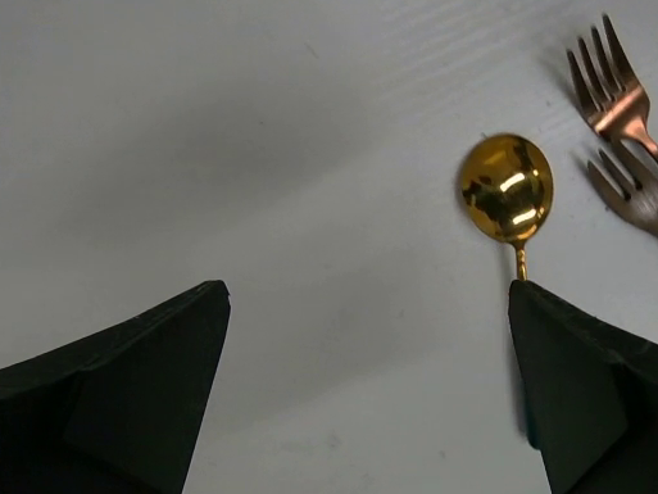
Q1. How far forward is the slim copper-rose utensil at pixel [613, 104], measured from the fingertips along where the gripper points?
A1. Around 3.8in.

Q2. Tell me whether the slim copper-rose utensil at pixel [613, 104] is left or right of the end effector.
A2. Right.

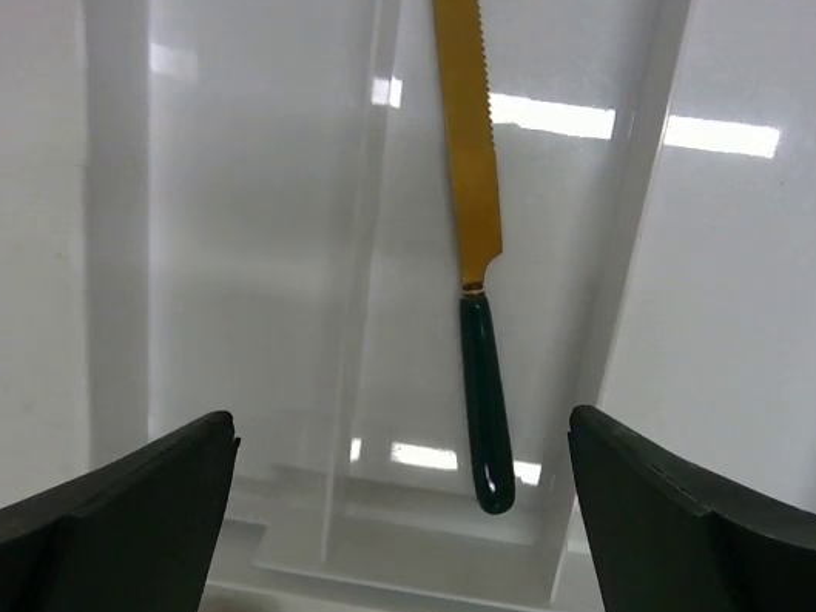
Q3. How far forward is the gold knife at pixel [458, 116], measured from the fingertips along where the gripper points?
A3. Around 3.8in.

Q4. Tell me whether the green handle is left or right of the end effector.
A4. Right.

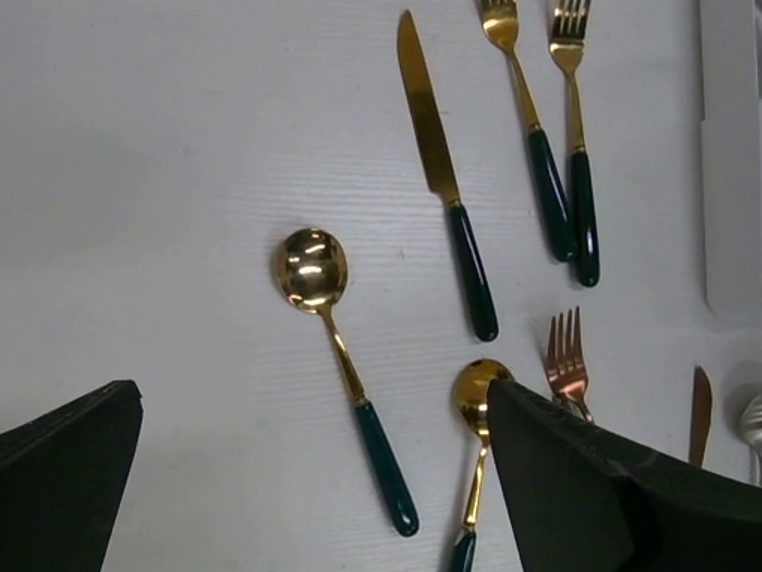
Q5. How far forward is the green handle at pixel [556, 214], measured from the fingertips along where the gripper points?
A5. Around 7.6in.

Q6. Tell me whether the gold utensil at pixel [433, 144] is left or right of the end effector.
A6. Right.

